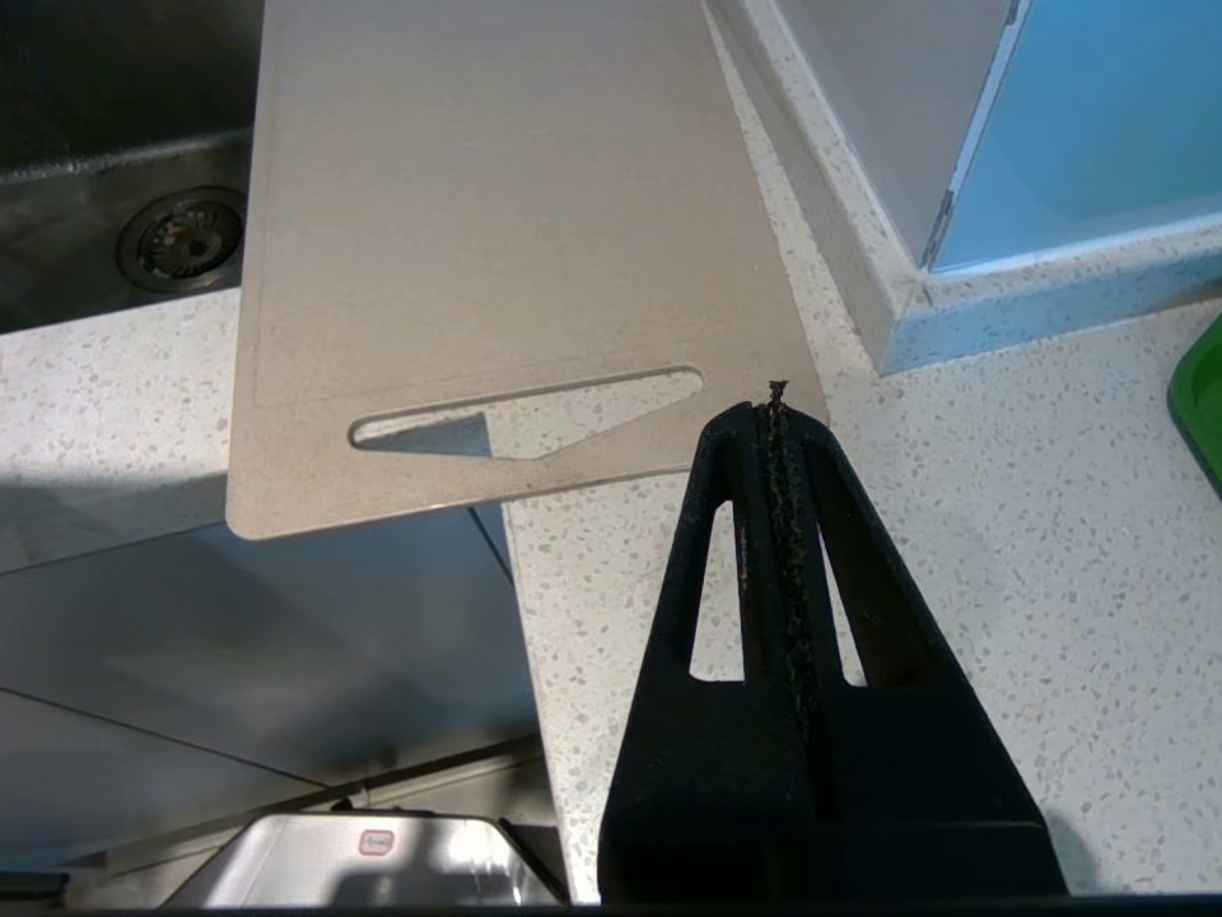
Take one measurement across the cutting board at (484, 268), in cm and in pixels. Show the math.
Actual size ≈ 25.5 cm
Edges: (245, 268), (782, 268)
Apparent size = 782 − 245 = 537 px
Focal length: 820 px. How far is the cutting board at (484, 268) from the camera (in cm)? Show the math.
Distance from the camera = focal length × actual size / apparent size = 820 × 25.5 / 537 = 38.9 cm
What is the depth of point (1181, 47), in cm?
25.4
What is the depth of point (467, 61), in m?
0.449
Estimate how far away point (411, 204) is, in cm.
40.5
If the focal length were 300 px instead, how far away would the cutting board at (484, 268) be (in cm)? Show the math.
Distance from the camera = focal length × actual size / apparent size = 300 × 25.5 / 537 = 14.2 cm
